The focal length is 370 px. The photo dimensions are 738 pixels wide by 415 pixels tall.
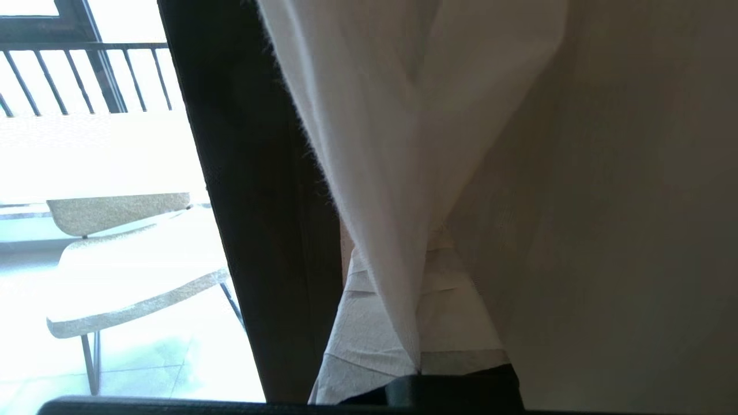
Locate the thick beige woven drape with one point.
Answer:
(622, 202)

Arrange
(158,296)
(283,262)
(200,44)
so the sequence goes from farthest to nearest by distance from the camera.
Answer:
(158,296), (283,262), (200,44)

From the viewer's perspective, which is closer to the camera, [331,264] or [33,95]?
[331,264]

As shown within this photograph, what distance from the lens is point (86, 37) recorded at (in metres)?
1.718

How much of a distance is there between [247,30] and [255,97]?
5.2cm

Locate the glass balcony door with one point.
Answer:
[253, 230]

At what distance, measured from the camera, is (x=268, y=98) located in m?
0.319

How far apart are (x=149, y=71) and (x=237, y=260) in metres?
1.848

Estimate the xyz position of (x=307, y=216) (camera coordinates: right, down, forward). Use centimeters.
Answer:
(-6.5, 0.7, 38.7)

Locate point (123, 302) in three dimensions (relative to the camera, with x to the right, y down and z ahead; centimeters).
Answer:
(-87.9, 33.0, 130.9)

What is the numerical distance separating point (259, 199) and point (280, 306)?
0.510ft

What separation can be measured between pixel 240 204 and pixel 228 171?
3.9 centimetres

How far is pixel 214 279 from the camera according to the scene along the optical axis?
57.27 inches

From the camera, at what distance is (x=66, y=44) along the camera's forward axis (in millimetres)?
1718

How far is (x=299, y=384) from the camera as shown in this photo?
54.2cm

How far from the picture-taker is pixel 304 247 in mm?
409

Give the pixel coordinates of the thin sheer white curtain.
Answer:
(375, 144)

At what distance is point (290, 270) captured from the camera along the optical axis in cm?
42.8

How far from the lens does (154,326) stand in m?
1.720

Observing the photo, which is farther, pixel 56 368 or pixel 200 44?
pixel 56 368
